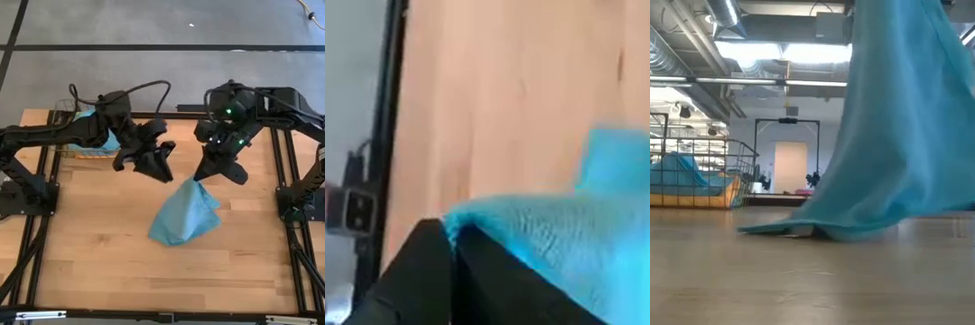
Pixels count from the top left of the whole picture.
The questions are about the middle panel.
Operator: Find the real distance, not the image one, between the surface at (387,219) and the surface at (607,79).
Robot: Just about 25.4 centimetres.
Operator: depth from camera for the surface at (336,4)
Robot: It's 180.6 centimetres away.
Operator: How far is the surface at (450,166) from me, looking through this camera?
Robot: Roughly 56.9 centimetres.
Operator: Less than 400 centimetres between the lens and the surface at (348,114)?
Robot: yes
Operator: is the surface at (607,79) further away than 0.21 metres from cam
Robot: yes
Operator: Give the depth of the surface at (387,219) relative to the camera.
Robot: That's 58.6 centimetres.
